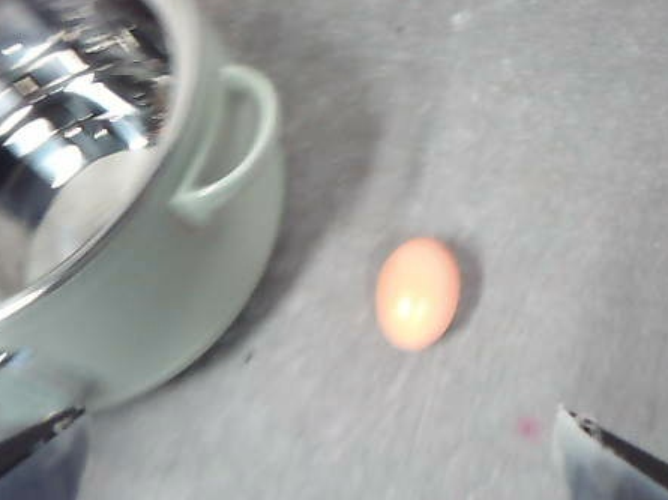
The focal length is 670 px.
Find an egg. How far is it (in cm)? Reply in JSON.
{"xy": [416, 293], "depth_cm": 33.9}
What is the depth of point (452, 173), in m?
0.399
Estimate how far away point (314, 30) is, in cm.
47.2
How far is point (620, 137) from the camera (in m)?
0.377
